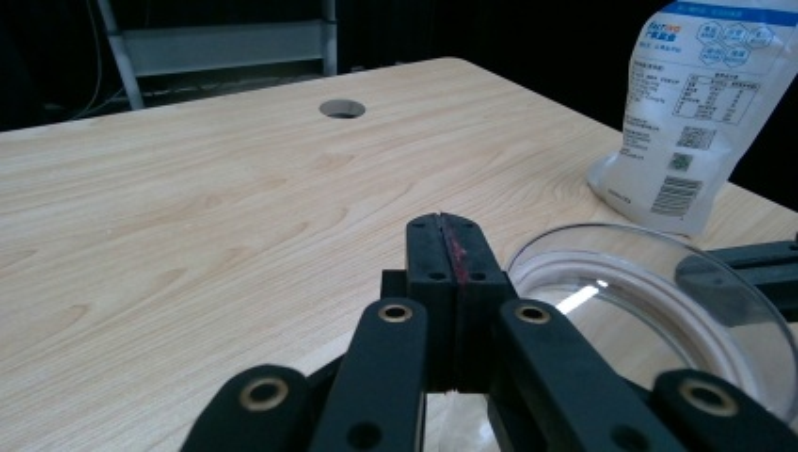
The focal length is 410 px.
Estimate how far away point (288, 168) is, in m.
0.34
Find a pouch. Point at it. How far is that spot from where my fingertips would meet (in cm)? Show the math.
Where the fingertips would meet: at (434, 253), depth ~ 11.4 cm
Pouch: at (691, 113), depth ~ 27.4 cm
Ahead = object depth - fingertip depth = 27.4 - 11.4 = 16.0 cm
Right of the fingertips ~ 18.8 cm
Down from the fingertips ~ -8.4 cm
Total distance = sqrt(ahead**2 + right**2 + down**2) = sqrt(16.0**2 + 18.8**2 + (-8.4)**2) = 26.1 cm
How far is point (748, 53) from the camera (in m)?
0.25
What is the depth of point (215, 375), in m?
0.20
